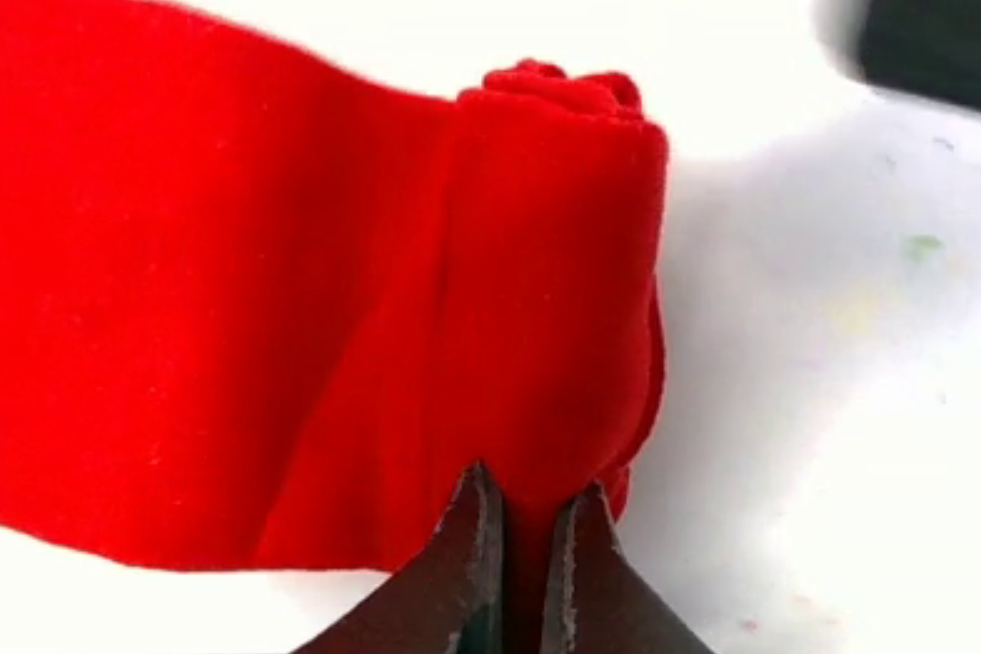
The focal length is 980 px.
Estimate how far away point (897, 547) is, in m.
0.193
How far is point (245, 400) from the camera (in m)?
0.152
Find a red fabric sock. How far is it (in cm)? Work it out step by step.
Pixel: (168, 293)
Opposite edges: (152, 565), (251, 33)
Apparent size = √((251 - 152)² + (565 - 33)²) = 541 px
True size ≈ 8.4 cm
Depth = focal length · true size / apparent size = 980 · 8.4 / 541 = 15.2 cm
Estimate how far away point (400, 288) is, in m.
0.152
